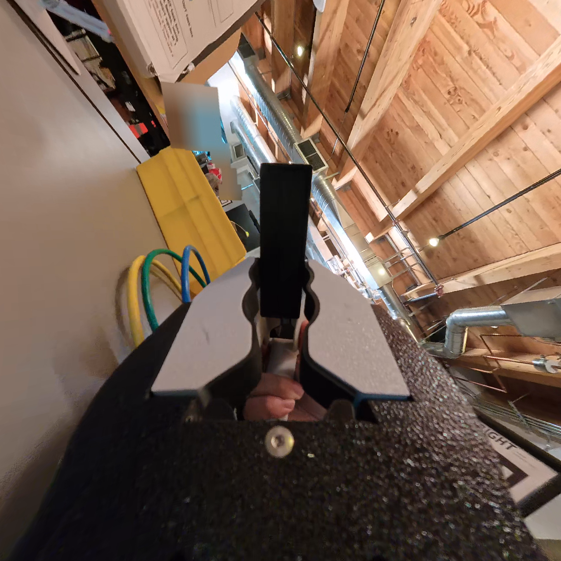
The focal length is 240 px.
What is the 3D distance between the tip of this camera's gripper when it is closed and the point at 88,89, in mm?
507

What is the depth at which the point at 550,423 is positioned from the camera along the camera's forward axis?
2.46m

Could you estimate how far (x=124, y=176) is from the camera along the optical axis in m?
0.34

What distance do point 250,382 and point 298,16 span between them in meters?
5.68

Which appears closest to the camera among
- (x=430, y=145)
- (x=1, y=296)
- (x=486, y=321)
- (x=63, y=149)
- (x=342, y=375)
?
(x=342, y=375)

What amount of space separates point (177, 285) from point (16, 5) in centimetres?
36.0

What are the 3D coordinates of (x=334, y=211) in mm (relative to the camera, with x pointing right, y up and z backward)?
(925, 1182, -4061)

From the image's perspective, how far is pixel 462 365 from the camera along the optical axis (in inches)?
135.22

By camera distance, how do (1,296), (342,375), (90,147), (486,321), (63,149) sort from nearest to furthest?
(342,375), (1,296), (63,149), (90,147), (486,321)

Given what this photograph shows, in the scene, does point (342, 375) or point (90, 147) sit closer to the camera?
point (342, 375)

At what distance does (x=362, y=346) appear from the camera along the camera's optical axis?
75 mm

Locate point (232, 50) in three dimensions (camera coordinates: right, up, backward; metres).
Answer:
(-0.090, 0.435, -0.444)

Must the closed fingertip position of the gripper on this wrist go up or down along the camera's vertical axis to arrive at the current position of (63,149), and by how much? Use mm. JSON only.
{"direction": "up", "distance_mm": 101}

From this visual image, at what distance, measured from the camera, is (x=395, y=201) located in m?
3.77

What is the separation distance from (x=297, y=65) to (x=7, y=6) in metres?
5.32

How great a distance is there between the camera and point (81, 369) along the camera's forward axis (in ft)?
0.36

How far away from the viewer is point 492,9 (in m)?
1.85

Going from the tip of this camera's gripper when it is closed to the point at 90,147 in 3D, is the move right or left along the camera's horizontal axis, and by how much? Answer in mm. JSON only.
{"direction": "left", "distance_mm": 214}

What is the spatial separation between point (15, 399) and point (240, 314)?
79mm

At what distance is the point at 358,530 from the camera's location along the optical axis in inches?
1.51

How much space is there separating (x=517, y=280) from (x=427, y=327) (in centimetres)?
175.5

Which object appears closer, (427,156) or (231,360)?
(231,360)

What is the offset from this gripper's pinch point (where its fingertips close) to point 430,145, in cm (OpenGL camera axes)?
(179.4, 160.1, -267.6)

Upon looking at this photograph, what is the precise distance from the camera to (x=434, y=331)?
3.96 metres

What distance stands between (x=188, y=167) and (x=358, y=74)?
3852 mm

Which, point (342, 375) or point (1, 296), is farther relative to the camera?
point (1, 296)

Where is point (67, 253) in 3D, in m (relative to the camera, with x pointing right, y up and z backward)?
(-0.126, 0.016, -0.140)
